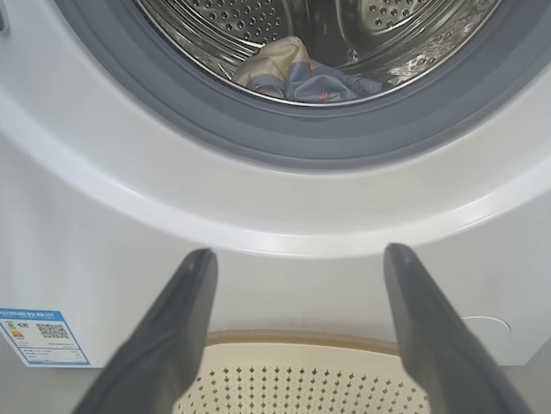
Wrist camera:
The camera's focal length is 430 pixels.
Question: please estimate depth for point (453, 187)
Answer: I'd estimate 32.3cm.

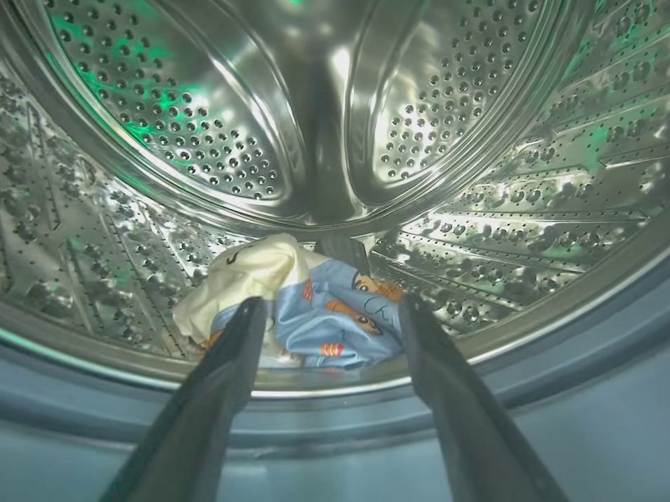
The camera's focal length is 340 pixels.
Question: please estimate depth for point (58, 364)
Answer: I'd estimate 15.6cm.

